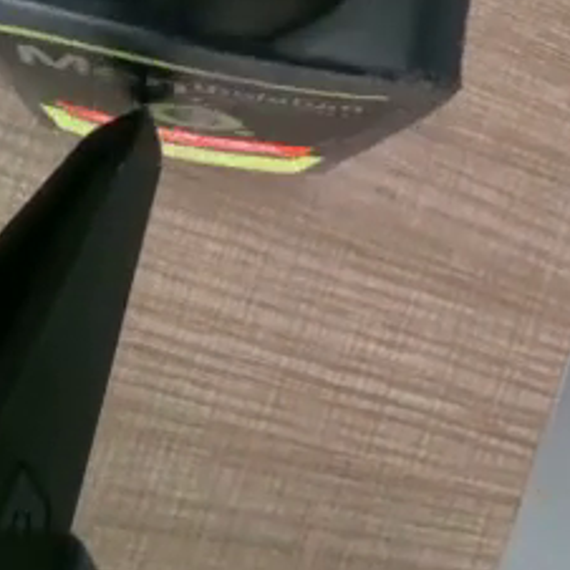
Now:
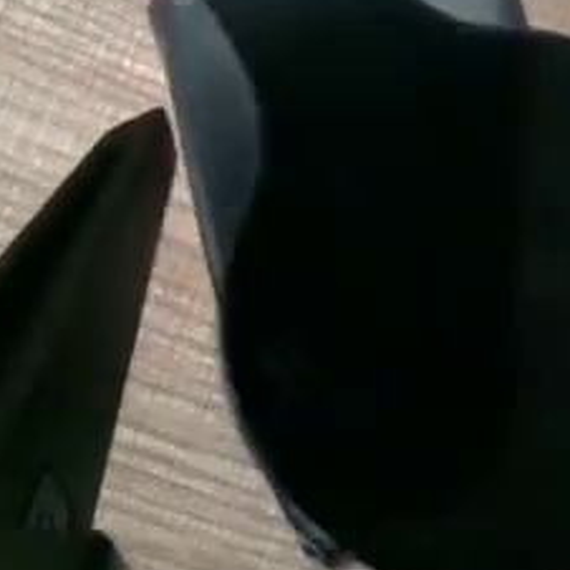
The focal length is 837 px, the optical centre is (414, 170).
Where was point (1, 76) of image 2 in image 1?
out of view
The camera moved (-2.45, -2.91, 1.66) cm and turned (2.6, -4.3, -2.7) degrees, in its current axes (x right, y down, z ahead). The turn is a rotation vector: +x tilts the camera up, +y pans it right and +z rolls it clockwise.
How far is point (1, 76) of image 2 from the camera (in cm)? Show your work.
Match in image 1: out of view, so can't triangulate
Estimated depth ≈ 17.0 cm
